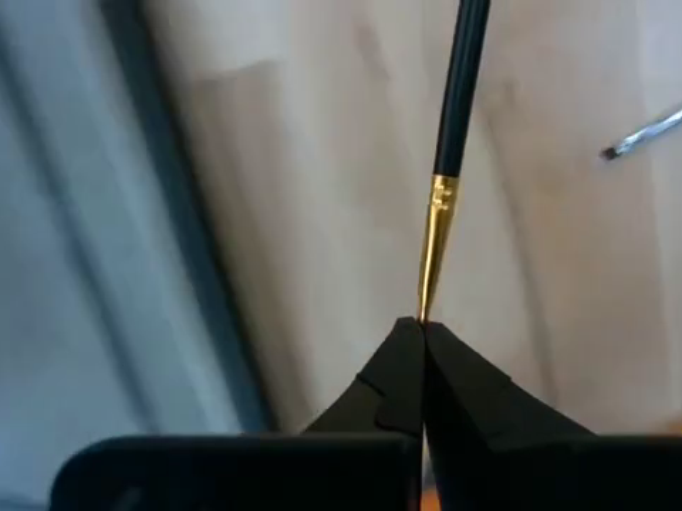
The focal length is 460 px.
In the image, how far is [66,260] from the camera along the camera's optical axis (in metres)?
0.274

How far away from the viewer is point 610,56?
15.4cm

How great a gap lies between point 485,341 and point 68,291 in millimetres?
239

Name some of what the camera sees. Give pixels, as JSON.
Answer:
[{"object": "brush", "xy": [448, 148]}]

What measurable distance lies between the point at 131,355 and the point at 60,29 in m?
0.174

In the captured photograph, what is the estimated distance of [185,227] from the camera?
0.717 ft

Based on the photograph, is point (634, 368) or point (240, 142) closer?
point (634, 368)

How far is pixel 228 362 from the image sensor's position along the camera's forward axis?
0.233m

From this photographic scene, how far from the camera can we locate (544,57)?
16.1 cm

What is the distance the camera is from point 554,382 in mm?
193

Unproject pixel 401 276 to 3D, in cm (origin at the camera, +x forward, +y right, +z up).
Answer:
(20.4, 2.7, -0.9)

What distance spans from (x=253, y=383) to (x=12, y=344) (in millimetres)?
187

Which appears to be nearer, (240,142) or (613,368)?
(613,368)

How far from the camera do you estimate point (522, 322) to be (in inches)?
7.52

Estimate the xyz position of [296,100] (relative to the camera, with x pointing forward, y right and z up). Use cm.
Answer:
(19.8, -1.9, 6.6)

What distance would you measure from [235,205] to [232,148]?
2.6 centimetres

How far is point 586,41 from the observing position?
155 mm

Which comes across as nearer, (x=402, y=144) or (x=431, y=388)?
(x=431, y=388)
